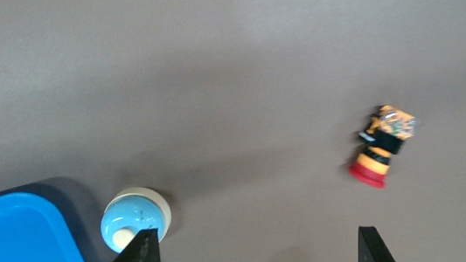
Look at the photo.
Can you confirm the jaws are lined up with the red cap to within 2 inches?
No.
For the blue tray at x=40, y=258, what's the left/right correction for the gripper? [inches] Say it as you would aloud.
Nine inches left.
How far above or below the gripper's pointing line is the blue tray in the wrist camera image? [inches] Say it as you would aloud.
Five inches down.
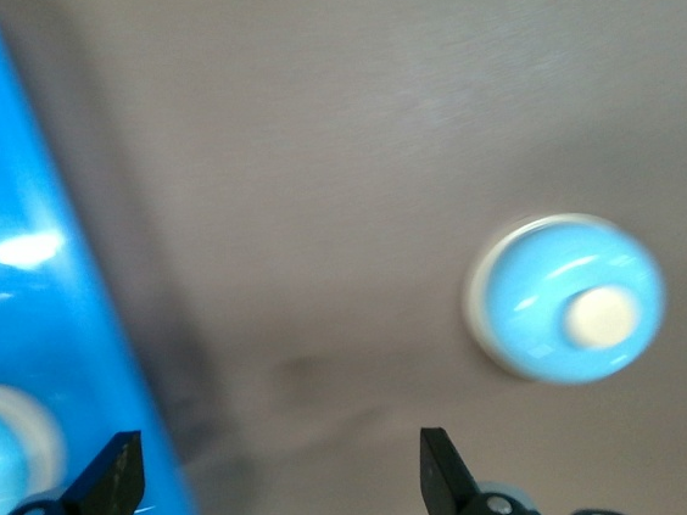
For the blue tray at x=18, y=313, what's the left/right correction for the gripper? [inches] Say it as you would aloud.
Five inches left.
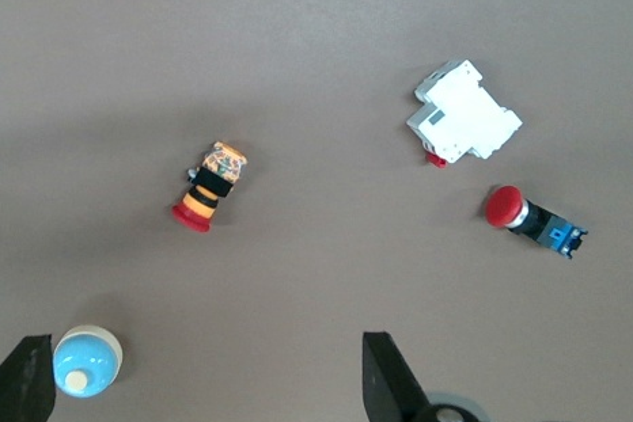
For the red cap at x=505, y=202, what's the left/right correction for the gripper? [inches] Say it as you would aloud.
Ten inches right.
